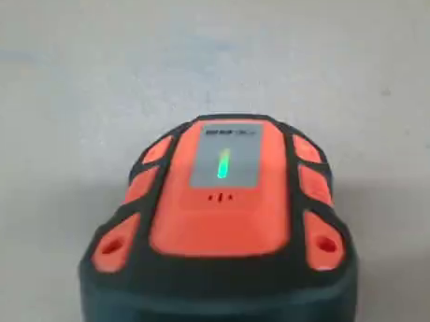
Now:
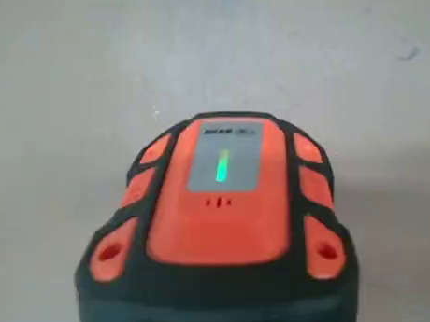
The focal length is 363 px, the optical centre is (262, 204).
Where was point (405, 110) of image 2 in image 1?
out of view
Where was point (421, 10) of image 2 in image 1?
out of view
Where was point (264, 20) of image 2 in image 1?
[260, 108]
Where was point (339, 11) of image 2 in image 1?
[353, 94]
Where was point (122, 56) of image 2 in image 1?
[82, 161]
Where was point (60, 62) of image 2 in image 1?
[1, 172]
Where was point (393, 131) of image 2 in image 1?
[425, 232]
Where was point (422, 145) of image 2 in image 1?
out of view
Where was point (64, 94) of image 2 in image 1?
[7, 212]
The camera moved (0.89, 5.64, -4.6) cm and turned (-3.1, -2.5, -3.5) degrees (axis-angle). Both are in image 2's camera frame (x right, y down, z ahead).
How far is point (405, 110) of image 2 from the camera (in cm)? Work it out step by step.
Same point in image 1: out of view, so can't triangulate
Depth ≈ 22.7 cm
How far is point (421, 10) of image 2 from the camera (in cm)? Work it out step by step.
Same point in image 1: out of view, so can't triangulate
Depth ≈ 21.7 cm
